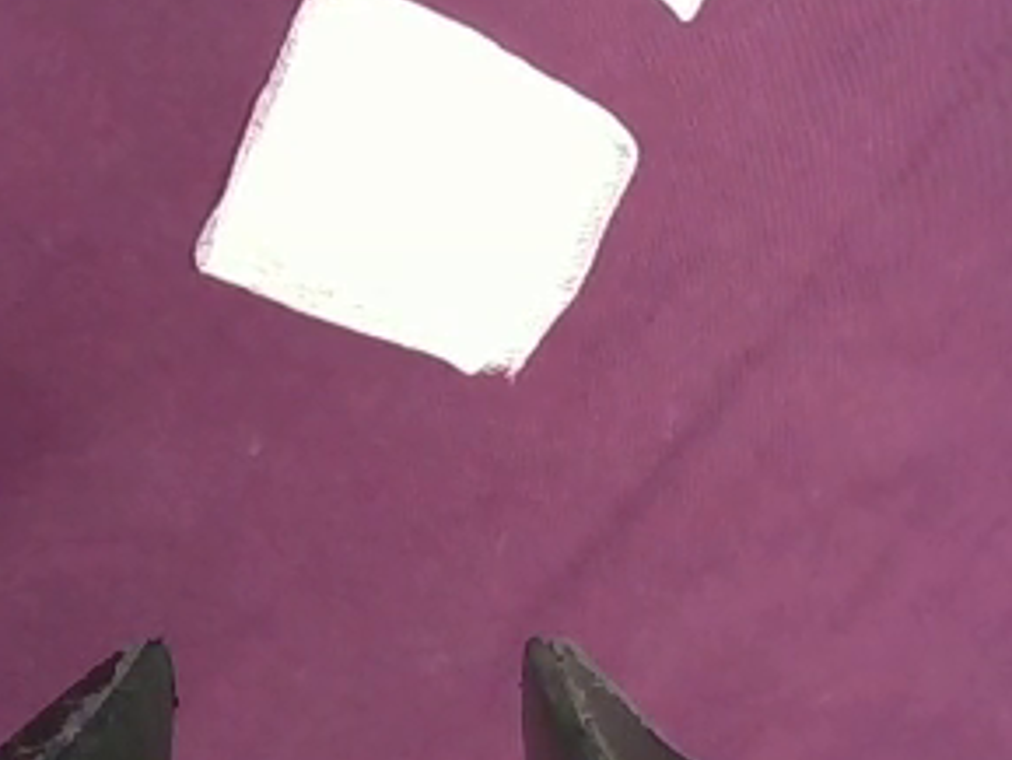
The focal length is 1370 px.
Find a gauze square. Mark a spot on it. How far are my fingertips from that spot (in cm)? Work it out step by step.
Where the fingertips would meet: at (349, 657), depth ≈ 14.8 cm
Gauze square: at (421, 169), depth ≈ 22.4 cm
Ahead = object depth - fingertip depth = 22.4 - 14.8 = 7.6 cm
Right of the fingertips ≈ 0.8 cm
Down from the fingertips ≈ -6.7 cm
Distance = √(ahead² + right² + down²) = √(7.6² + 0.8² + (-6.7)²) = 10.2 cm
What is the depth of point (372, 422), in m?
0.230
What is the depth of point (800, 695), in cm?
30.4
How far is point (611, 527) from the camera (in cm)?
26.3
